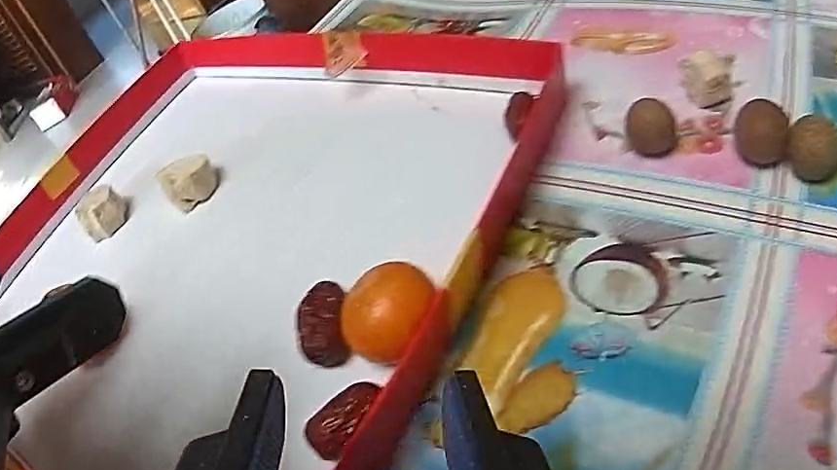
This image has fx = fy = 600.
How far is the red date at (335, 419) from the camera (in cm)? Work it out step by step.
Real size ≈ 2.5 cm
Endpoints: (315, 451), (360, 381)
Size in the image = √((360 − 315)² + (451 − 381)²) = 83 px
Depth = focal length × real size / size in the image = 600 × 2.5 / 83 = 18.1 cm
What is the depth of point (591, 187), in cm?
22.1
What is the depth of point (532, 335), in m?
0.187
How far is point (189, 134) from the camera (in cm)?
34.6
